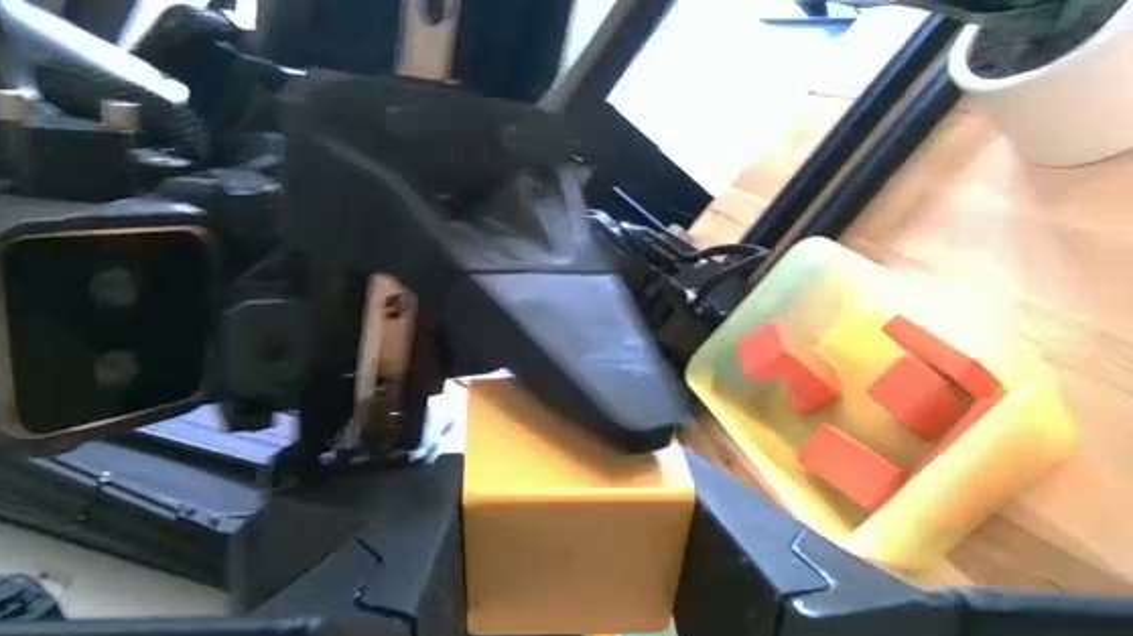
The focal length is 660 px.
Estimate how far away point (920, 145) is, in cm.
48.3
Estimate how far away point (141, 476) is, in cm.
51.7
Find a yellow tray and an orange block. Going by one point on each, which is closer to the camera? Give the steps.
Yellow tray: at (1032, 417), depth ≈ 29.2 cm
Orange block: at (569, 525), depth ≈ 8.9 cm
Comparison: 8.9 < 29.2
Answer: orange block
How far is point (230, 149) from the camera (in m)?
0.134
